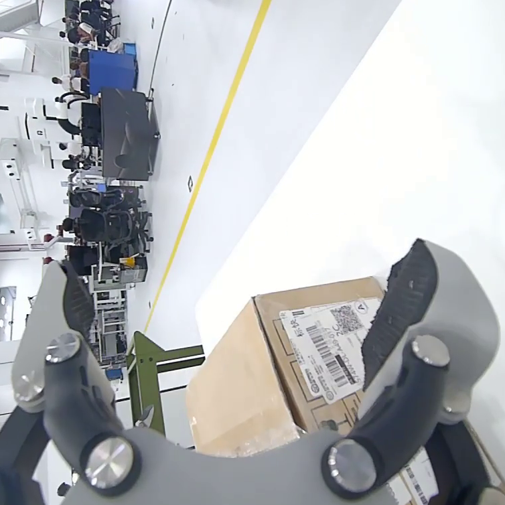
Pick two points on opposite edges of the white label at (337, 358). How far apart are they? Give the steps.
Physical size ≈ 8.3 cm
Edge pixels: (329, 304), (343, 397)
Size in pixels = √((343 − 329)² + (397 − 304)²) = 94 px
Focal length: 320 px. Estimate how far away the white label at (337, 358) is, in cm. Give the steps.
Distance from the camera = focal length × physical size / size in pixels = 320 × 8.3 / 94 = 28.3 cm
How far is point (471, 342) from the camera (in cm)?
7.6
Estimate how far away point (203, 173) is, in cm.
258.9
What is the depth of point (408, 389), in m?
0.07
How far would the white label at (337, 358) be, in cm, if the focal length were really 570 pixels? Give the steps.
Distance from the camera = focal length × physical size / size in pixels = 570 × 8.3 / 94 = 50.3 cm
